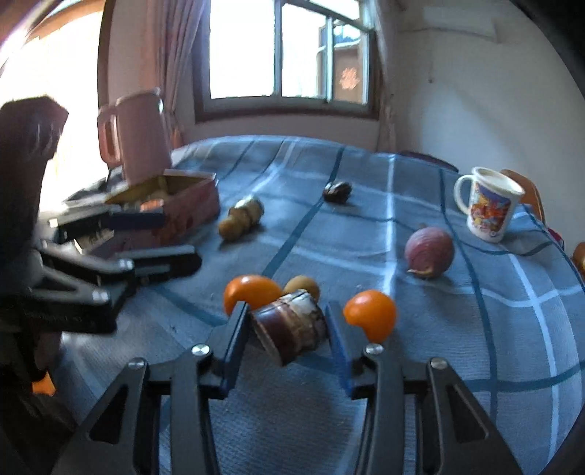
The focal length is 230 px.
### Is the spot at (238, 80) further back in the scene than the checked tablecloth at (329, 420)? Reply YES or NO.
YES

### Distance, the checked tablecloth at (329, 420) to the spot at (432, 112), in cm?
268.7

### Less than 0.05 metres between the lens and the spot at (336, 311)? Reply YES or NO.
NO

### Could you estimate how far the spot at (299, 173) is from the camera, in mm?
393

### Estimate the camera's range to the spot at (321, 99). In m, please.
1.538

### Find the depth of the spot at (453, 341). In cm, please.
12.6

